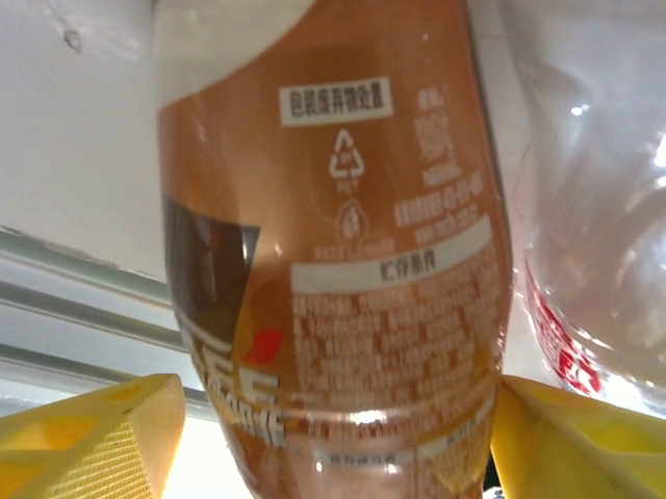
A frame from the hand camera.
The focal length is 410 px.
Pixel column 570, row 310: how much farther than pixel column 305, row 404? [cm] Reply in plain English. In this image, pixel column 570, row 310 is behind pixel column 305, row 404 by roughly 7.0cm.
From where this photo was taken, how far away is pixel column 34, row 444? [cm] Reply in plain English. The picture puts pixel column 34, row 444 at a depth of 6.8cm.
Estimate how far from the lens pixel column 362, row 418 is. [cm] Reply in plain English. The distance from the camera to pixel column 362, row 418 is 6.2cm.
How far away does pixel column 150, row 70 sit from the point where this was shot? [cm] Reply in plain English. Pixel column 150, row 70 sits 7.7cm from the camera.
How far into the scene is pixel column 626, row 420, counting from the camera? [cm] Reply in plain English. As far as I can tell, pixel column 626, row 420 is 7.0cm from the camera.
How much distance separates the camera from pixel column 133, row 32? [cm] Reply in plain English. The depth of pixel column 133, row 32 is 7.3cm.
